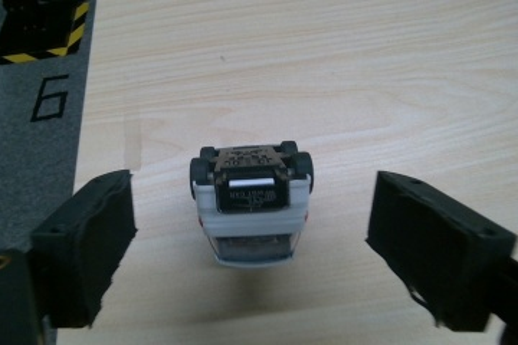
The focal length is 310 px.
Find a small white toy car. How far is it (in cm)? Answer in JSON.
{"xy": [251, 180], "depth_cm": 9.8}
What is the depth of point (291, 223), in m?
0.10
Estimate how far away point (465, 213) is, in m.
0.07
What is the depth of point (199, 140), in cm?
17.3
